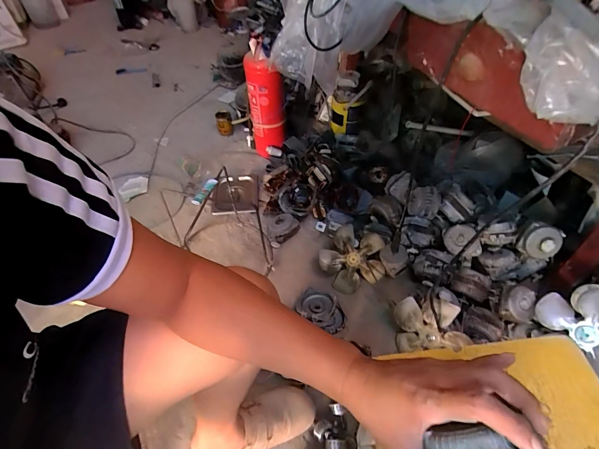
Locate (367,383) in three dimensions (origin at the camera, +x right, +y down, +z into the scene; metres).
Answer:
(0.059, 0.138, 0.293)

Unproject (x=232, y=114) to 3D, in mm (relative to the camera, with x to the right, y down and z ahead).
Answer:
(-293, -485, 1487)

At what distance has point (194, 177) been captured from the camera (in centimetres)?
125.7

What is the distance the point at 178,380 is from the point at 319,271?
623 millimetres

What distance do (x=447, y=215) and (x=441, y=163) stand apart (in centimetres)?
30.9

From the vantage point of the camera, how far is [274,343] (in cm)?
32.3

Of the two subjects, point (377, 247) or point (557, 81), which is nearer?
point (557, 81)

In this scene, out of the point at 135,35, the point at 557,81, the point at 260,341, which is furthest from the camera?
the point at 135,35

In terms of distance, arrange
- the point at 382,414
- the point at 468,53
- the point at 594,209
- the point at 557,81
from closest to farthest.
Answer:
the point at 382,414, the point at 557,81, the point at 468,53, the point at 594,209

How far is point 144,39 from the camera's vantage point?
2077mm

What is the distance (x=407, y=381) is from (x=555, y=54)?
35.7 cm

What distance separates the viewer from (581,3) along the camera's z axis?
1.128 ft

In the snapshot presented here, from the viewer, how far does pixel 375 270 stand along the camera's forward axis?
0.932 meters

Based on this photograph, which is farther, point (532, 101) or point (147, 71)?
point (147, 71)

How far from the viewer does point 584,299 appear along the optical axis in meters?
0.683

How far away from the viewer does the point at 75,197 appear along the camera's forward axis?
0.673 feet

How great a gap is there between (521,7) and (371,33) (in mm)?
304

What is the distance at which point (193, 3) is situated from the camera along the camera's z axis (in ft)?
6.863

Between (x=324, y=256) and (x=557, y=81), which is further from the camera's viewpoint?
(x=324, y=256)

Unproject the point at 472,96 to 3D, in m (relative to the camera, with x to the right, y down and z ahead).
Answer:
(0.270, -0.200, 0.527)

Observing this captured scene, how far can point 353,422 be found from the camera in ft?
2.280

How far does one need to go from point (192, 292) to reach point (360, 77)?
117.4 centimetres

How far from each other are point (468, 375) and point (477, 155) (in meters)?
1.008
